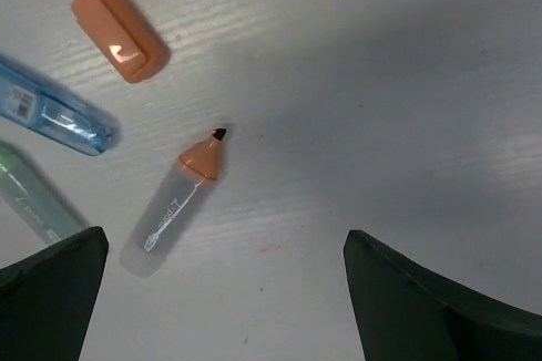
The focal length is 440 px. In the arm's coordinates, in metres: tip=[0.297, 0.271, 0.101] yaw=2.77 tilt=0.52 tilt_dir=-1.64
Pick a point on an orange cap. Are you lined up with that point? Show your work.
Orange cap: at (109, 17)
Going straight down, the gripper lands at: (259, 160)
Offset right in the image ≈ -0.067 m
Offset up in the image ≈ 0.072 m
Image right, in the arm's axes = (cos(yaw), sin(yaw)) = (cos(2.77), sin(2.77)) = (-0.932, 0.363)
Image up, in the arm's axes = (-sin(yaw), cos(yaw)) = (-0.363, -0.932)
Move = offset right * image right + offset up * image up = -0.067 * (-0.932, 0.363) + 0.072 * (-0.363, -0.932) = (0.036, -0.091) m
Goal = tip + move = (0.297, 0.271) + (0.036, -0.091) = (0.333, 0.180) m
Distance to move = sqrt(0.036^2 + (-0.091)^2) = 0.098 m
Lined up (within 0.02 m)? 0.098 >= 0.02, so no
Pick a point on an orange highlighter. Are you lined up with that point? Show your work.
Orange highlighter: at (184, 188)
Going straight down, the gripper lands at: (259, 160)
Offset right in the image ≈ -0.041 m
Offset up in the image ≈ -0.018 m
Image right, in the arm's axes = (cos(yaw), sin(yaw)) = (cos(2.77), sin(2.77)) = (-0.932, 0.363)
Image up, in the arm's axes = (-sin(yaw), cos(yaw)) = (-0.363, -0.932)
Move = offset right * image right + offset up * image up = -0.041 * (-0.932, 0.363) + (-0.018) * (-0.363, -0.932) = (0.045, 0.002) m
Goal = tip + move = (0.297, 0.271) + (0.045, 0.002) = (0.342, 0.273) m
Distance to move = sqrt(0.045^2 + 0.002^2) = 0.045 m
Lined up (within 0.02 m)? 0.045 >= 0.02, so no
